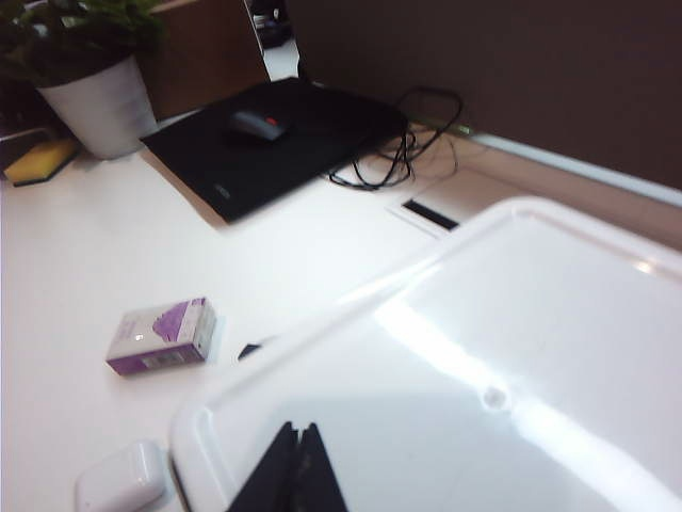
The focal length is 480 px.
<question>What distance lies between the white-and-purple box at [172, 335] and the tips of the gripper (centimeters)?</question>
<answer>32.4</answer>
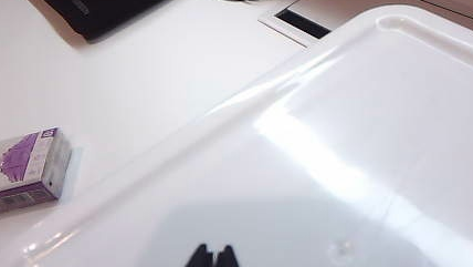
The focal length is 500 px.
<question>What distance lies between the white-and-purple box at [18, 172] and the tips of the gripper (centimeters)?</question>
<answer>31.8</answer>
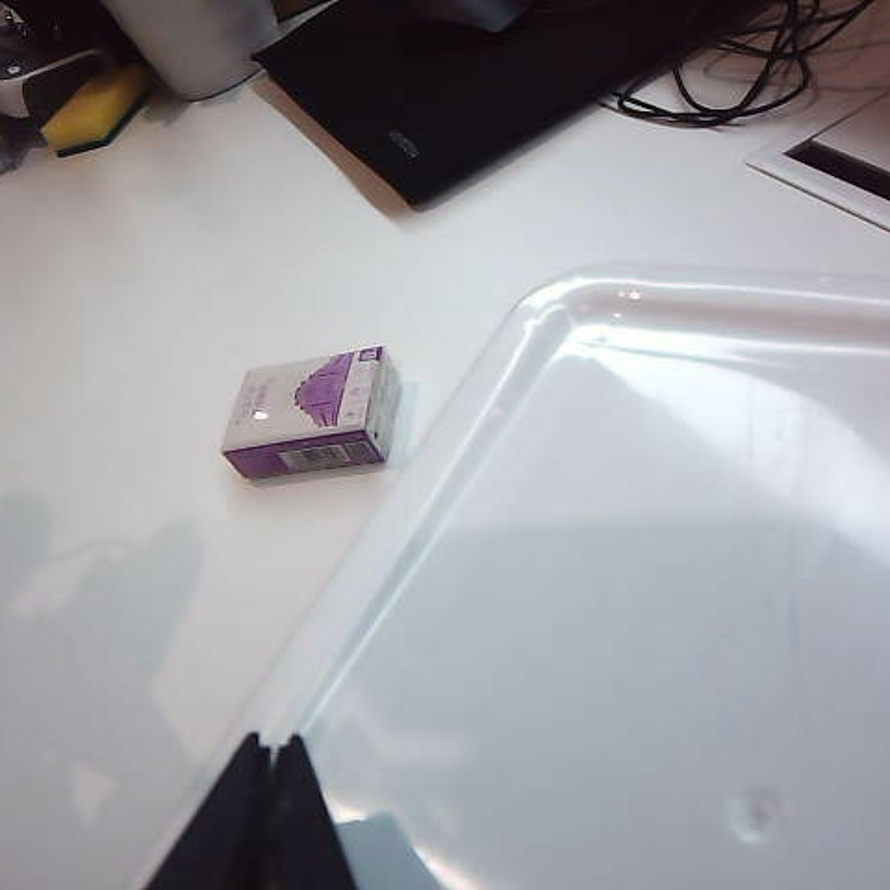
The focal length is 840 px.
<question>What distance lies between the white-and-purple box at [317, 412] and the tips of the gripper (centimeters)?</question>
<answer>28.9</answer>
